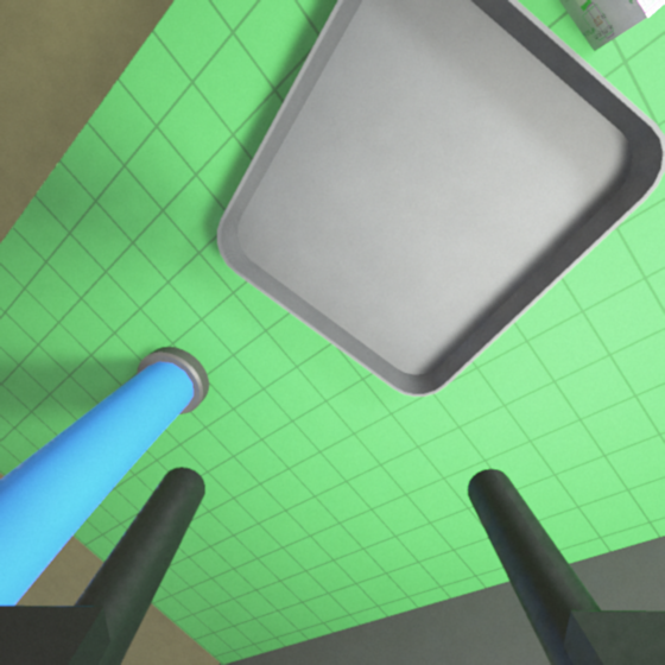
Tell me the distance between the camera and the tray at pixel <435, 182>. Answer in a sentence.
From where the picture was taken, the tray at pixel <435, 182> is about 345 mm away.
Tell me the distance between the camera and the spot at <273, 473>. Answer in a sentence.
From where the picture was taken, the spot at <273, 473> is about 526 mm away.
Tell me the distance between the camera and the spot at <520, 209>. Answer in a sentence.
From where the picture was taken, the spot at <520, 209> is about 341 mm away.
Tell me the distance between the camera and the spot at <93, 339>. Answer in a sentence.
From where the picture was taken, the spot at <93, 339> is about 492 mm away.
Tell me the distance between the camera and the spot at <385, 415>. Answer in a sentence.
From where the picture was taken, the spot at <385, 415> is about 456 mm away.
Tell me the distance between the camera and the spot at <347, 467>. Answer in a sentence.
From where the picture was taken, the spot at <347, 467> is about 498 mm away.
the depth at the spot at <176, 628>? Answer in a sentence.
From where the picture was taken, the spot at <176, 628> is about 2025 mm away.
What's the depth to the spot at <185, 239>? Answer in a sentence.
The spot at <185, 239> sits 415 mm from the camera.
